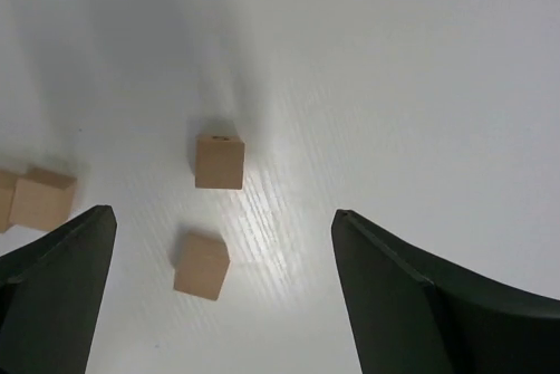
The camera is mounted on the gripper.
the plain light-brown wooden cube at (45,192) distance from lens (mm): 266
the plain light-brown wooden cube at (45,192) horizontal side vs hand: left
